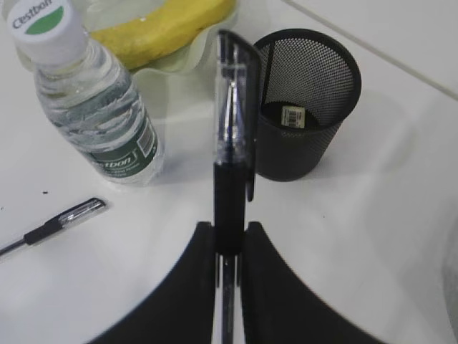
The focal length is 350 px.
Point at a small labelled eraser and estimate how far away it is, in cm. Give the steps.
Position in the image: (293, 115)
Opposite edges: (281, 116), (304, 118)
Span in pixels = √((304 - 281)² + (118 - 116)²) = 23 px
Real span ≈ 2.2 cm
Distance = focal length · real span / span in pixels = 350 · 2.2 / 23 = 33.5 cm
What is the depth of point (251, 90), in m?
0.10
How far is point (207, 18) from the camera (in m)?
0.33
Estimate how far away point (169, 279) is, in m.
0.08
